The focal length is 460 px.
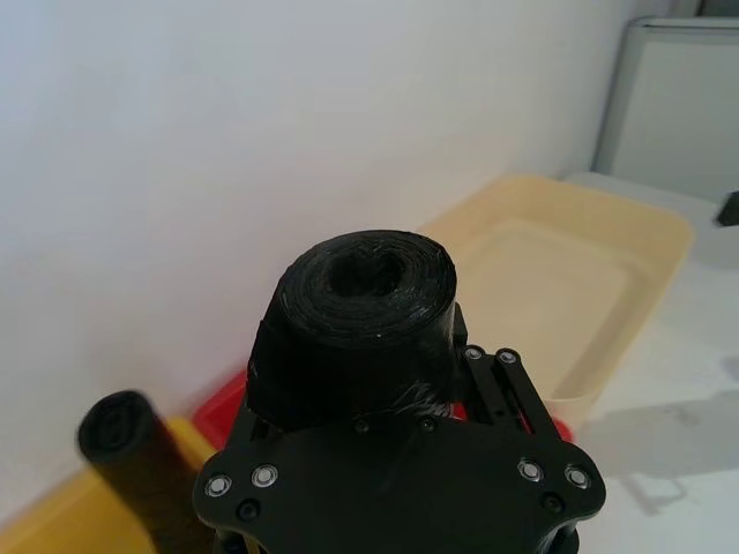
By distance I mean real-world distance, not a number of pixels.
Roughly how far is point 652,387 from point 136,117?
535mm

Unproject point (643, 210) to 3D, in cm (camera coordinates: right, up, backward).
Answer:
(36.4, 8.9, -59.5)

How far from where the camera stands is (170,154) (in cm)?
29.3

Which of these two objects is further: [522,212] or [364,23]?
[522,212]

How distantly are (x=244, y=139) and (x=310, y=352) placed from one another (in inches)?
10.16

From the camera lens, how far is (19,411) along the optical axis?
0.270m

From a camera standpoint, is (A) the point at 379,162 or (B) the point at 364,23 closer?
(B) the point at 364,23

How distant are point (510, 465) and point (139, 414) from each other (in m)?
0.216

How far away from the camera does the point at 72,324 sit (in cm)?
27.9

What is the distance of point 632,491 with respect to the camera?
1.266 ft

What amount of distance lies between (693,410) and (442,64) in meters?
0.440

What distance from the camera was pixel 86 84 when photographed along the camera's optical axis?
24.5 cm

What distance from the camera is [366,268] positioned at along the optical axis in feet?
0.455

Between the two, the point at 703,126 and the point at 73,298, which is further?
the point at 703,126

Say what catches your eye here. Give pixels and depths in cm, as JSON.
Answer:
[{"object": "slimmer roll", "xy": [131, 444], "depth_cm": 23.4}, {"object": "garbage bag", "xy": [359, 313], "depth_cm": 11.9}]

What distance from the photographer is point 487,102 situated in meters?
0.567

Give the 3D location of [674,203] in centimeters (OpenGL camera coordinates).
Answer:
(55.7, 13.5, -81.8)

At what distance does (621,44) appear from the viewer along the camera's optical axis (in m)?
0.812
